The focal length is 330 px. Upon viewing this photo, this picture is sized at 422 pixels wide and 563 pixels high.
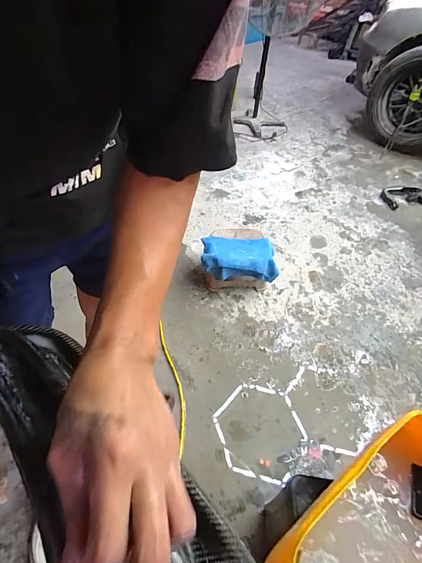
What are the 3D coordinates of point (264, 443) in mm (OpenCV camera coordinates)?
(168, 511, 1068)

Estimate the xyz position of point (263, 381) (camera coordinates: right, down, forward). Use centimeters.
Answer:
(18.6, 35.1, 118.7)

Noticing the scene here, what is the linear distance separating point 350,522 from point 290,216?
5.149 feet

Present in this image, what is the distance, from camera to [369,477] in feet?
2.05

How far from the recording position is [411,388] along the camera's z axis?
47.30 inches

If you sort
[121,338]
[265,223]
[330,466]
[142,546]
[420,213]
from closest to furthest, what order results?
[142,546], [121,338], [330,466], [265,223], [420,213]

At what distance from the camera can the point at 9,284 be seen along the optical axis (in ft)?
1.46

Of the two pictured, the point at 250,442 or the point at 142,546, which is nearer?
the point at 142,546

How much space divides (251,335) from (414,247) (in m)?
1.12

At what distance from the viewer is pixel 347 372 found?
1.23m

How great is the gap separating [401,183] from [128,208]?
2.62 metres

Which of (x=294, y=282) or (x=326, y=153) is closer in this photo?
(x=294, y=282)

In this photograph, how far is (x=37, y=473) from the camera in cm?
25.1

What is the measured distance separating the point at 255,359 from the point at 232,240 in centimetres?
51.8

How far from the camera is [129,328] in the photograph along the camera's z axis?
258 millimetres

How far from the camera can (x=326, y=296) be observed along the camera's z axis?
1.49 meters

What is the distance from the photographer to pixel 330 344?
1318 millimetres

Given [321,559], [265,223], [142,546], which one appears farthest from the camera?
[265,223]

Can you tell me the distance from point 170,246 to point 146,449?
0.557ft

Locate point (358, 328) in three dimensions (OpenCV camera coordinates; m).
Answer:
(0.610, 0.191, 1.383)

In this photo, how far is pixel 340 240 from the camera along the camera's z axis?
1.79 m

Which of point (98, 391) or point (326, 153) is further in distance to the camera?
point (326, 153)

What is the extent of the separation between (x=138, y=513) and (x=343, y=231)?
1896 mm
